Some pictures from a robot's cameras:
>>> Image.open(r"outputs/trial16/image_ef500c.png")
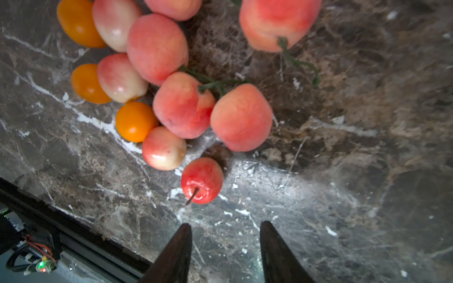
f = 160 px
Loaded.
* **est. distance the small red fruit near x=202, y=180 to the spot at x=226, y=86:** 7.1 centimeters.
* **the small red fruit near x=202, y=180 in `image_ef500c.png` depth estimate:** 12.0 centimeters.
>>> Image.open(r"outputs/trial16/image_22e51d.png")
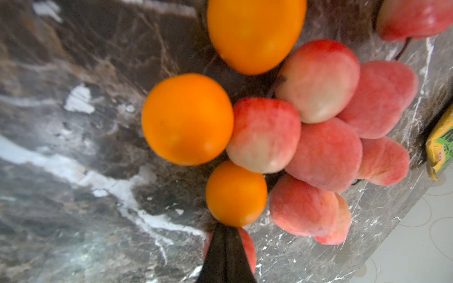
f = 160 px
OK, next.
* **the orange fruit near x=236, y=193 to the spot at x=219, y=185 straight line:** 0.9 centimeters.
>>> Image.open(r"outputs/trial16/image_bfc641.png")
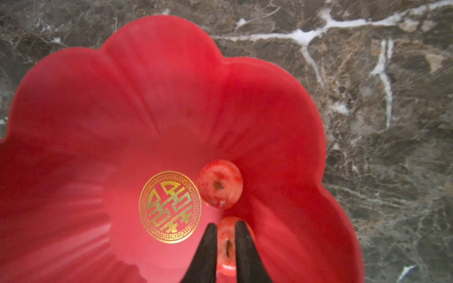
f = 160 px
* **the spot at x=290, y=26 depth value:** 14.5 centimeters.
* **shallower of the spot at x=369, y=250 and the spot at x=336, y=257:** The spot at x=336, y=257.
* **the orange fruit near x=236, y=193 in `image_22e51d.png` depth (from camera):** 7.7 centimeters.
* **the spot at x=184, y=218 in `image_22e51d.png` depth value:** 10.2 centimeters.
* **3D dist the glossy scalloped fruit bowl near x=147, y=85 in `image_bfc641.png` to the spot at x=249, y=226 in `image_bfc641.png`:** 13.3 centimeters.
